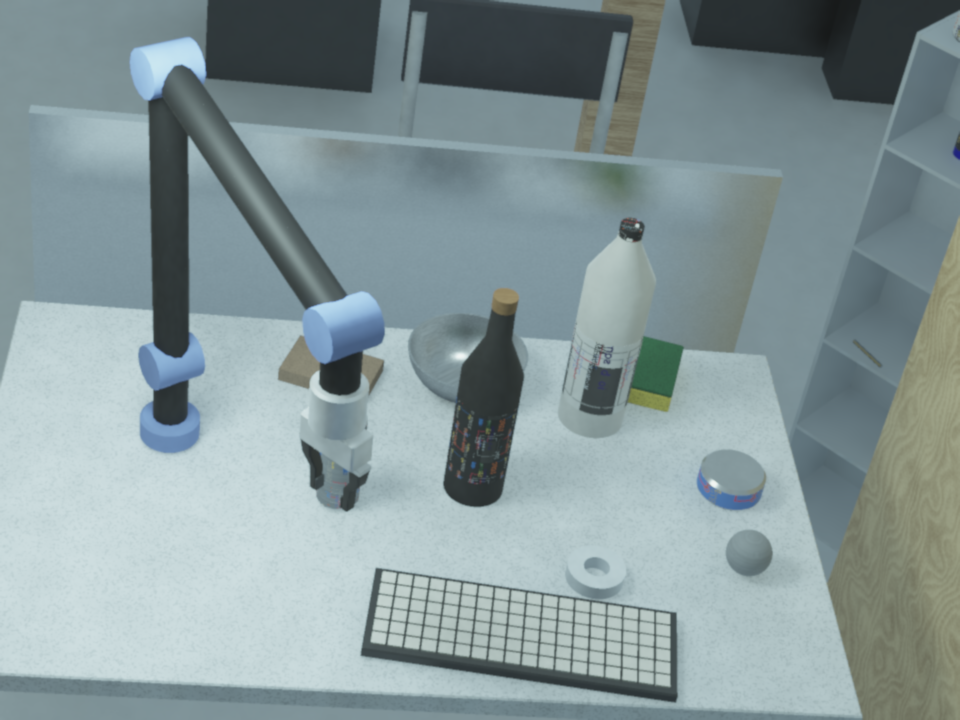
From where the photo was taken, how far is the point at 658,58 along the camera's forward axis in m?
5.02

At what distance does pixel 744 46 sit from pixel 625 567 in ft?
10.60

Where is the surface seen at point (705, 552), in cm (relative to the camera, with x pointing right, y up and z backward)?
(27.8, -23.7, -221.1)

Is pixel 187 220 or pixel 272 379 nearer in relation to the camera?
pixel 187 220

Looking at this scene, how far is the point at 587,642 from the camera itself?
2.05 m

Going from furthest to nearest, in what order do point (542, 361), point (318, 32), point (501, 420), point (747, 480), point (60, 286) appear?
point (318, 32) > point (60, 286) > point (542, 361) > point (747, 480) > point (501, 420)

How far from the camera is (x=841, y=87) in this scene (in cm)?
494.3

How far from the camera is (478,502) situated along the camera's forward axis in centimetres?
221.6

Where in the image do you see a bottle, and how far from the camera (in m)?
[608, 335], 2.244 m

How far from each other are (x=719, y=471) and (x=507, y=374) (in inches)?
13.66

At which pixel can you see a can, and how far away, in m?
(731,479), 2.270 m

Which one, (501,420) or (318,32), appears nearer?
(501,420)

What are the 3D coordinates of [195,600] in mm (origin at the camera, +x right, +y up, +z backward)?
(-324, -274, -2042)

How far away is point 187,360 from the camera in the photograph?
2.15 meters

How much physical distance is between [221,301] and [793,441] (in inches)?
53.26

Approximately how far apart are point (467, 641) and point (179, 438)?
0.46 m

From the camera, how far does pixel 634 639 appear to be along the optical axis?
6.759 feet

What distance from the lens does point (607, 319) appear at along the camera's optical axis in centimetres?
223.0

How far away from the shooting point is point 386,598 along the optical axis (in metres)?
2.06
